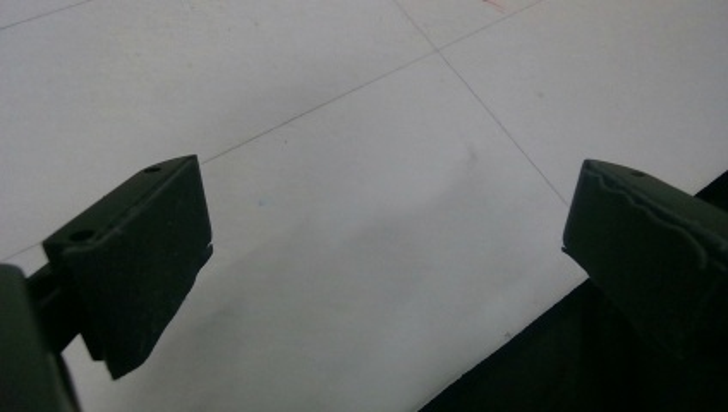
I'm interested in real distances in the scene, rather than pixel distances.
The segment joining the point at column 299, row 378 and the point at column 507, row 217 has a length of 8.9 centimetres.
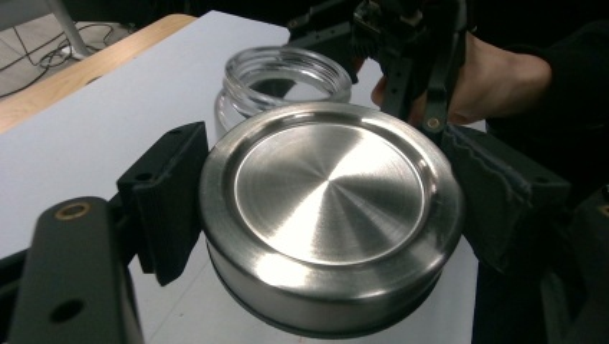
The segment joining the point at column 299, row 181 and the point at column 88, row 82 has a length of 49.4 centimetres.
